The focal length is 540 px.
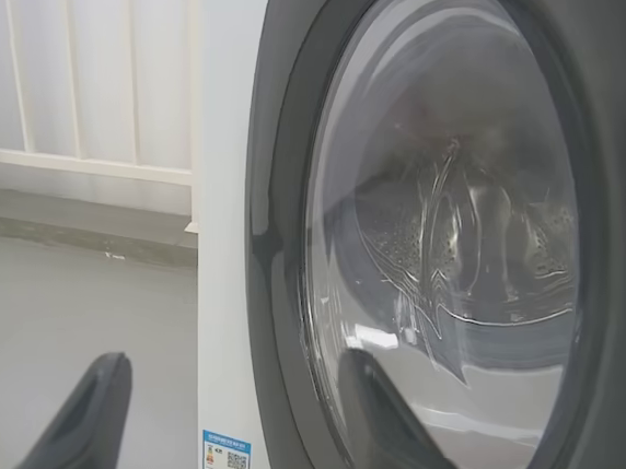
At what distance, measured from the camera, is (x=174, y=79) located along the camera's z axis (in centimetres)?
126.8

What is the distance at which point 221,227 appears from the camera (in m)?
0.549

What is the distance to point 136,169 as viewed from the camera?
135.5 cm

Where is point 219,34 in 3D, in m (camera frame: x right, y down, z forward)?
(-0.085, -0.180, 0.490)

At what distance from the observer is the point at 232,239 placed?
547 mm

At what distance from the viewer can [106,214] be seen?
1.457 metres

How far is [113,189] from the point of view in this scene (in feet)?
4.781

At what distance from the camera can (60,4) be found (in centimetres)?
124.9

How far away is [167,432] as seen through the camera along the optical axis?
2.724ft

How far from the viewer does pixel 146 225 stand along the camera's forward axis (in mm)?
1406
